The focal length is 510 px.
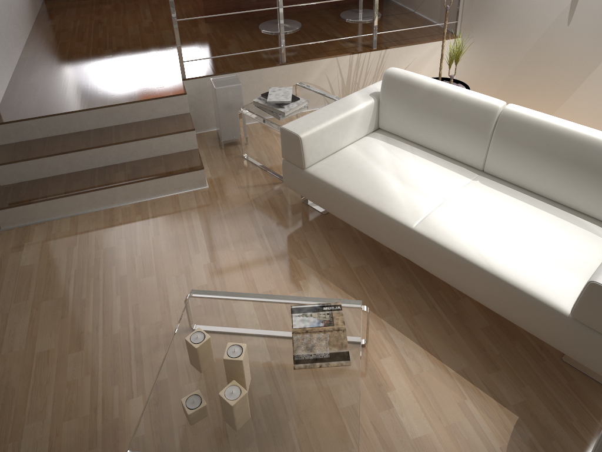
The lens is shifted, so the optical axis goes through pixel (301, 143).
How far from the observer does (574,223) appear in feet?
7.42

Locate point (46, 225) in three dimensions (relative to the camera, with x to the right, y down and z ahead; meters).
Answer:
(-1.50, 0.48, 3.03)

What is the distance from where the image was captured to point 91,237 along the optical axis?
115 inches

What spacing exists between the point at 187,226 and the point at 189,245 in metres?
0.17

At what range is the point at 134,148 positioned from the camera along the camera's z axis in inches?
130

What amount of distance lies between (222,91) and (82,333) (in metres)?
1.74

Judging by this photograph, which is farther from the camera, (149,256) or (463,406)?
(149,256)

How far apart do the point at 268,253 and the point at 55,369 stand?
1.10 metres

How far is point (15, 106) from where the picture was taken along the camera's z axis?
340 centimetres

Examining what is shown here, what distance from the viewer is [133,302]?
249 cm

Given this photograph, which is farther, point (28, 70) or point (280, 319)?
point (28, 70)

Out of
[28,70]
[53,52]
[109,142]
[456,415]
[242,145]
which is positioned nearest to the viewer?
[456,415]

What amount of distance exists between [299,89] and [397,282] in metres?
1.58

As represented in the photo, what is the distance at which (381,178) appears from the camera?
2614 mm

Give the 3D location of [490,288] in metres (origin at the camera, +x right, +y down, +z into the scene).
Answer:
(0.76, 0.59, 2.08)

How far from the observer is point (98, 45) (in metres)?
4.40

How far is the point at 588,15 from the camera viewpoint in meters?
3.02

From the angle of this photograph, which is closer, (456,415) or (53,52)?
(456,415)

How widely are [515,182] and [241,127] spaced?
5.82ft

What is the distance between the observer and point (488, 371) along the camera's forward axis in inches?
82.7

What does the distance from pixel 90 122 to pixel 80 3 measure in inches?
113

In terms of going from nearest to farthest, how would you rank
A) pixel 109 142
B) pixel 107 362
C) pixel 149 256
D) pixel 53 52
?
1. pixel 107 362
2. pixel 149 256
3. pixel 109 142
4. pixel 53 52

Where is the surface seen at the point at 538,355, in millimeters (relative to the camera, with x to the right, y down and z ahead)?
(993, 885, 2155)
